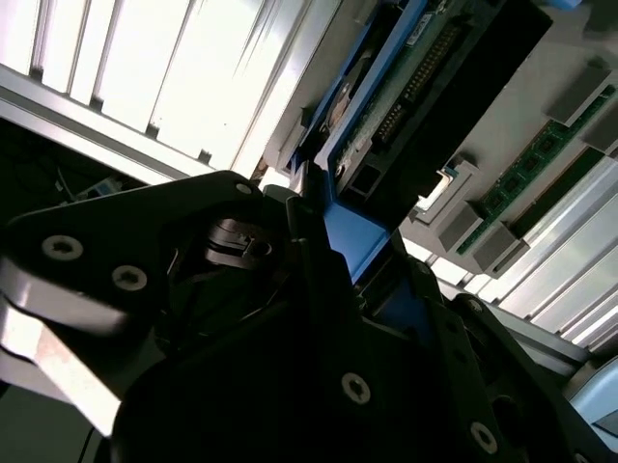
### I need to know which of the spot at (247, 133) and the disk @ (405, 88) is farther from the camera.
The spot at (247, 133).

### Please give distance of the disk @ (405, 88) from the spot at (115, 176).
124.6 cm.

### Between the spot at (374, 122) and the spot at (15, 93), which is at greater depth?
The spot at (15, 93).

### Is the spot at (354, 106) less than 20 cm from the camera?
Yes.

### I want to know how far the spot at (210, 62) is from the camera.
24.6 cm.

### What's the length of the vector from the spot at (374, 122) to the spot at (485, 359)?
7.8 cm.

